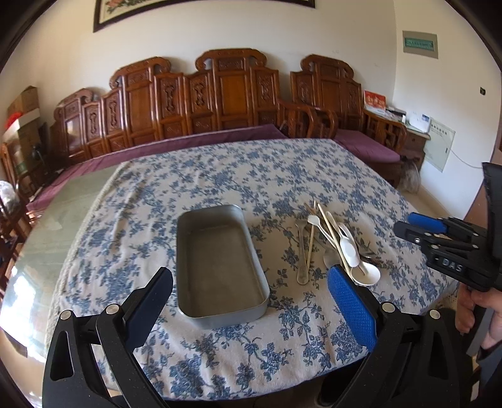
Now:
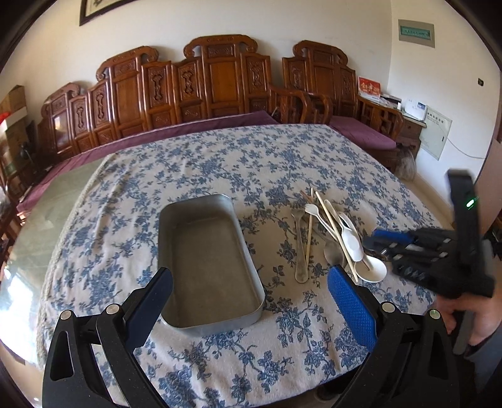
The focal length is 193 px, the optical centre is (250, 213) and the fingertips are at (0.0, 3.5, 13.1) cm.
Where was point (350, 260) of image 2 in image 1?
[347, 266]
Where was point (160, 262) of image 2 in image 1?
[177, 263]
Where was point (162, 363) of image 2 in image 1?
[174, 352]
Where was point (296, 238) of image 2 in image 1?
[298, 245]
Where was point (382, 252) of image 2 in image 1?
[378, 259]
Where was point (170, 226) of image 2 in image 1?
[185, 232]
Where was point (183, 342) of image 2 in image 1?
[195, 333]
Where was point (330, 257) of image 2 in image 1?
[329, 263]
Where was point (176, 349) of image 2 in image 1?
[188, 339]
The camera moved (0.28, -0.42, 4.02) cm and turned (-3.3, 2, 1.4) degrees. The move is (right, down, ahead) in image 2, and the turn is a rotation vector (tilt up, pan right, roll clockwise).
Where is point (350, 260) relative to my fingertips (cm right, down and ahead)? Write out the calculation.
In image 1: (347, 266)
Lens distortion: large, but it has little effect on this depth
Without the rotation = (347, 266) rotated by (3.3, -2, -1.4) degrees = (339, 251)
Disparity in x = 339 - 350 = -11 px
Pixels from centre = 339 - 250 = 89 px
Depth = (focal length * move right - pixels from centre * move ahead) / disparity = (193 * 0.28 - 89 * 4.02) / (-11) = (54.04 - 357.78) / (-11) = -303.74 / (-11) = 27.6 cm
Right of the camera ~ 16.2 cm
Down from the camera ~ 7.7 cm
From the fingertips = (right, down, depth) - fingertips = (16.2, 7.7, 27.6) - (0.0, 3.5, 13.1) = (16.2, 4.2, 14.5) cm
Would the fingertips close on that exact spot? no
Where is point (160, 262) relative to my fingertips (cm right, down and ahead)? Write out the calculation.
In image 1: (177, 263)
Lens distortion: too large to triangulate
Estimated depth ~ 23.3 cm
Right of the camera ~ -12.0 cm
Down from the camera ~ 6.6 cm
From the fingertips = (right, down, depth) - fingertips = (-12.0, 6.6, 23.3) - (0.0, 3.5, 13.1) = (-12.0, 3.1, 10.2) cm
Would the fingertips close on that exact spot? no
